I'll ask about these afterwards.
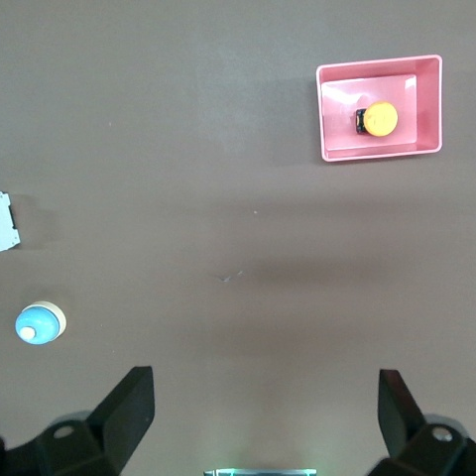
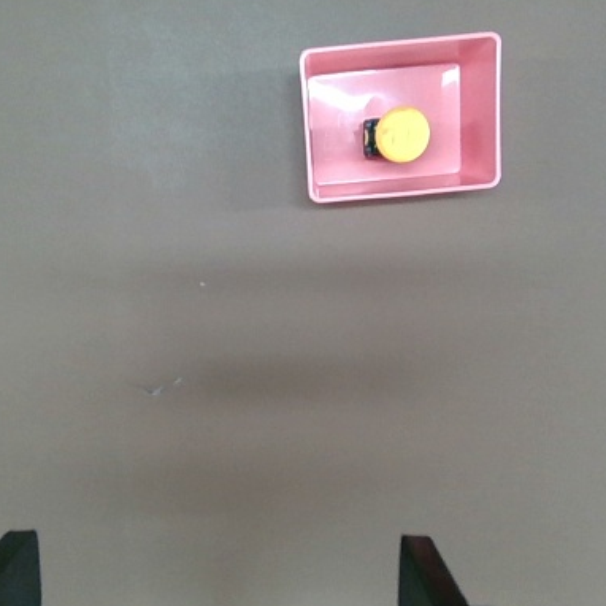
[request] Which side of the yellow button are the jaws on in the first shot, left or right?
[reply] Left.
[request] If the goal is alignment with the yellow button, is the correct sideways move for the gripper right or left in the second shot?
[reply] Right.
